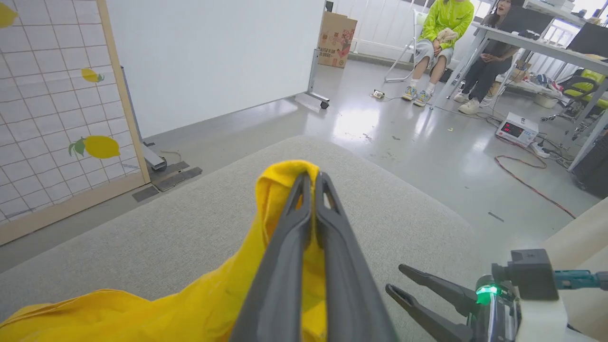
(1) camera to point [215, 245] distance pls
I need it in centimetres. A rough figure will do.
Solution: 31
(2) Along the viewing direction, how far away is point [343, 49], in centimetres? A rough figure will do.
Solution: 266
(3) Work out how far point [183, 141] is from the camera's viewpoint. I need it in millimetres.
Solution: 1094
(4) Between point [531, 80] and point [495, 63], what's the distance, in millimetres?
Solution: 1141
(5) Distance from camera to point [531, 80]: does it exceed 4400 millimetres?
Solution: Nope
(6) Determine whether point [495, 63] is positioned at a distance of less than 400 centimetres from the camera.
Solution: Yep
